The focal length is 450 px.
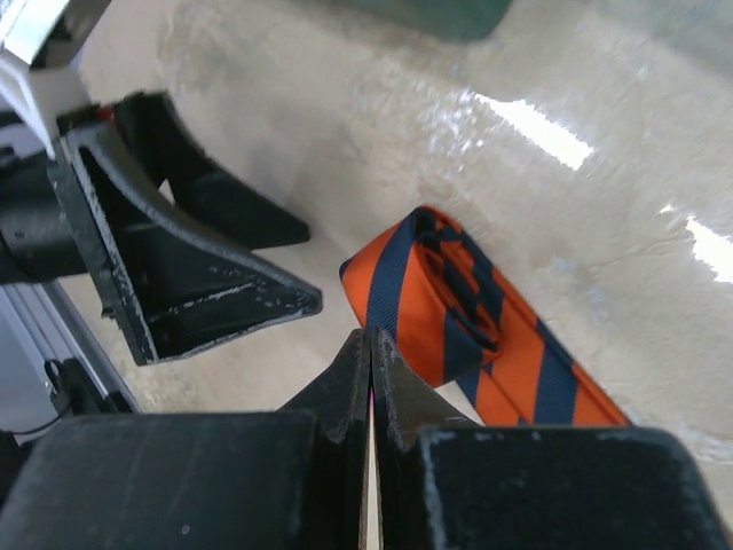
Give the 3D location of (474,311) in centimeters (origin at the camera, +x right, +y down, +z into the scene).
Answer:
(5.0, 1.5, 22.9)

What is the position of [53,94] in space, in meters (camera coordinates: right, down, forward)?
(-0.130, -0.076, 0.180)

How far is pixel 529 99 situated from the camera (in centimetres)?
22.6

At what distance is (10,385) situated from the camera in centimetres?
57.3

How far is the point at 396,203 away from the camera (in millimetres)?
270

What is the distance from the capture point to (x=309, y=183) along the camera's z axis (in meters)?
0.301

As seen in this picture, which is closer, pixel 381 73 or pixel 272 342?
pixel 381 73

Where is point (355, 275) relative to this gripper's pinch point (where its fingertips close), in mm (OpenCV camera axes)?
(-9, -21, 82)

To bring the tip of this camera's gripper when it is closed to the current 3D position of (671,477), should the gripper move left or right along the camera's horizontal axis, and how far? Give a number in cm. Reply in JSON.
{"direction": "right", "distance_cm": 2.2}

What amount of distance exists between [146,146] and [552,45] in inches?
8.52

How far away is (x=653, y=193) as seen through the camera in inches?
7.98

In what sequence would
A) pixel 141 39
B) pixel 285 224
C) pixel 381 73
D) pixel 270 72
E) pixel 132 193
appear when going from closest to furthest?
pixel 132 193 < pixel 381 73 < pixel 285 224 < pixel 270 72 < pixel 141 39

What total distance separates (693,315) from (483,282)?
0.095m

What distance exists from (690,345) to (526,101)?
13.9 centimetres

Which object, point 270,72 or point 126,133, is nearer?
point 126,133

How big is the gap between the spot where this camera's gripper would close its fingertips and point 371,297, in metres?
0.073

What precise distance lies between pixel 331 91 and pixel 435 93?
0.073 m

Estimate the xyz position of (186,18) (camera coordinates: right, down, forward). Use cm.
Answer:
(-14.9, -20.7, 35.0)

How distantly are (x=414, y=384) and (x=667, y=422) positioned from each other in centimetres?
17.6

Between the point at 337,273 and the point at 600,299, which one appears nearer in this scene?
the point at 600,299

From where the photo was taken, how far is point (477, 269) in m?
0.240

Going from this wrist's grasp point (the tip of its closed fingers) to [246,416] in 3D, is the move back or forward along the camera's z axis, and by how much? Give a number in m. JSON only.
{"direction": "back", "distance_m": 0.115}

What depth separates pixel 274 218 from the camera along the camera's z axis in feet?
0.936

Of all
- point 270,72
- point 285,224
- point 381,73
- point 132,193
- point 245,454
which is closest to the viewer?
point 245,454

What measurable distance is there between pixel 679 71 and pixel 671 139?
29mm

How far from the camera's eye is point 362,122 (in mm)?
277

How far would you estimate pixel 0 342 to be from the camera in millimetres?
575
